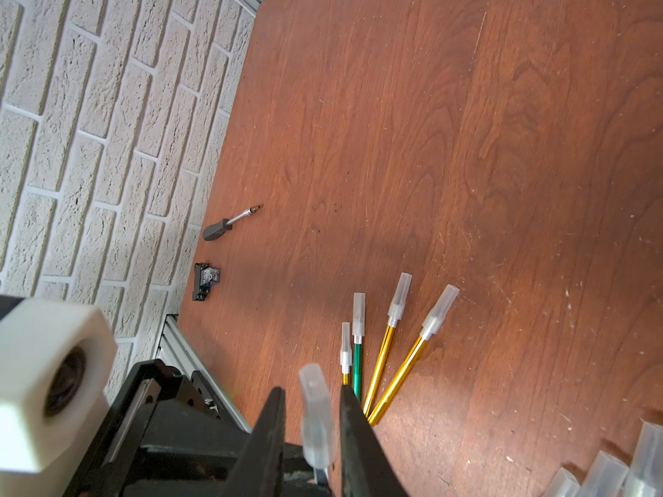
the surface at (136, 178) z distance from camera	55.1 cm
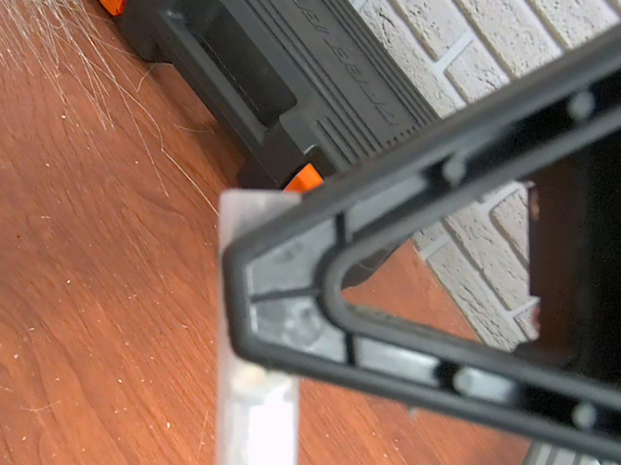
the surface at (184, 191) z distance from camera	38.5 cm
